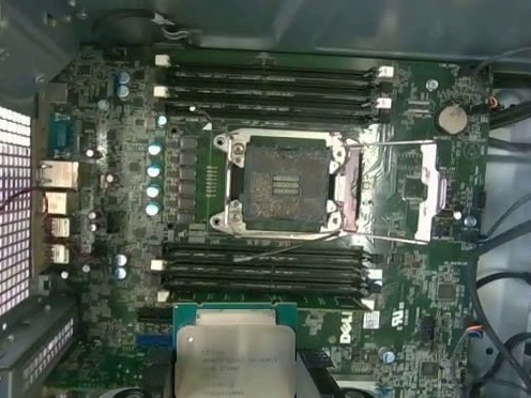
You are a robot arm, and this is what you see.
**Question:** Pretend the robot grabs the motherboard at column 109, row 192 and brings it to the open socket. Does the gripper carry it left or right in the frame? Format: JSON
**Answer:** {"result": "right"}

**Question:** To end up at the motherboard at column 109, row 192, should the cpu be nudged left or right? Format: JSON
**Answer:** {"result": "left"}

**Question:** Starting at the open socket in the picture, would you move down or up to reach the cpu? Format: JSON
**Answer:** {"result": "down"}

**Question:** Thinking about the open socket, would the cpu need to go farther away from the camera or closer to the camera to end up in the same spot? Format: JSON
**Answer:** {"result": "farther"}

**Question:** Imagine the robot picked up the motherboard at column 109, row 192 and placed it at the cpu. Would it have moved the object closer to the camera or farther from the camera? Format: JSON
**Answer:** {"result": "closer"}

